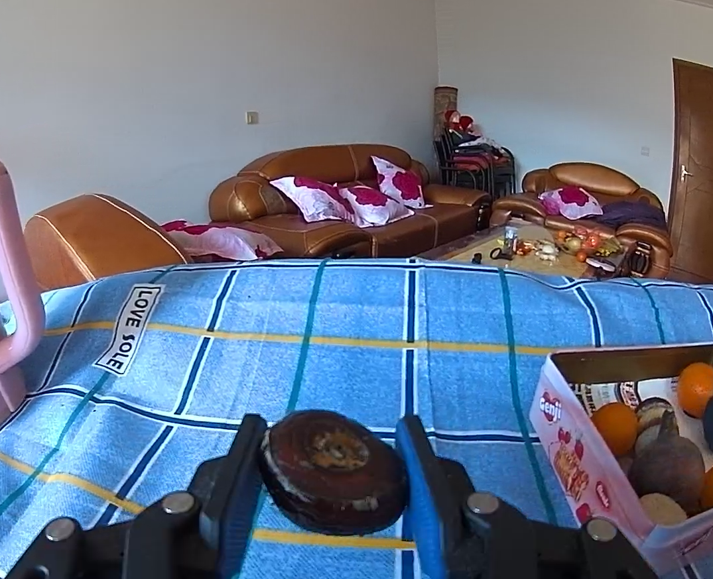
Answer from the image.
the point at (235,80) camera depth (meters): 2.33
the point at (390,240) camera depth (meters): 2.27
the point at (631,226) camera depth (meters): 2.58
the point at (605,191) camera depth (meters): 3.05
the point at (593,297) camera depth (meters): 0.31
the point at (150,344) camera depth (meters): 0.29
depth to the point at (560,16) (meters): 3.08
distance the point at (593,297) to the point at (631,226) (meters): 3.01
